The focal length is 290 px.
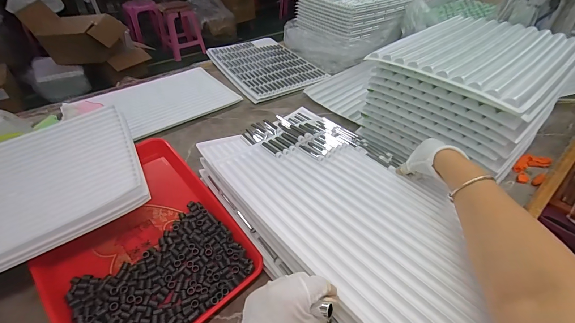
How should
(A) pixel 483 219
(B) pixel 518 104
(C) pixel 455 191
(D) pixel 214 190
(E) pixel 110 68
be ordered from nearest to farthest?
(A) pixel 483 219 < (C) pixel 455 191 < (B) pixel 518 104 < (D) pixel 214 190 < (E) pixel 110 68

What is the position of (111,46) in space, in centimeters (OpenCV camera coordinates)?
(-146.4, -95.9, 237.3)

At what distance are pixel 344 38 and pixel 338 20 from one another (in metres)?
0.074

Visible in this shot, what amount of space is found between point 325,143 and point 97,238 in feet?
1.553

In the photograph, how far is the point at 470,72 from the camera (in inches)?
20.36

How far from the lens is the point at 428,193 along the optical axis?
19.71 inches

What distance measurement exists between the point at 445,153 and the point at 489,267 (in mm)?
187

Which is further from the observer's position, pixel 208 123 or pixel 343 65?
pixel 343 65

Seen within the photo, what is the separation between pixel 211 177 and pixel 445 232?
1.477 feet

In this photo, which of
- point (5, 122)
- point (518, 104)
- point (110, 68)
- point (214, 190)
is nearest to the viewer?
point (518, 104)

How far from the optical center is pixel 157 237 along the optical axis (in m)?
0.542

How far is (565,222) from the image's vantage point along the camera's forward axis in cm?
91.2

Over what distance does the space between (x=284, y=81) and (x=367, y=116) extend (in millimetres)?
466

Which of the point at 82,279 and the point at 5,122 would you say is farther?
the point at 5,122

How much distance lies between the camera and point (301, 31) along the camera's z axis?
126.1cm

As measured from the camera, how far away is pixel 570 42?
64.1 cm

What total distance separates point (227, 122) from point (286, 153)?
0.406m

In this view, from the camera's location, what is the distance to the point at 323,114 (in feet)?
3.095

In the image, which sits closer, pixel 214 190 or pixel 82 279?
pixel 82 279

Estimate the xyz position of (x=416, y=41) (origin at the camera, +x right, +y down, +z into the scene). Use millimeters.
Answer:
(296, -277, 654)

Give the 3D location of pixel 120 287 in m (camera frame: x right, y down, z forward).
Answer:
(-0.278, 0.211, 0.476)

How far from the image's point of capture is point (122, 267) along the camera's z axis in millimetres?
496

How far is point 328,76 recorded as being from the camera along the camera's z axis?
108.7cm
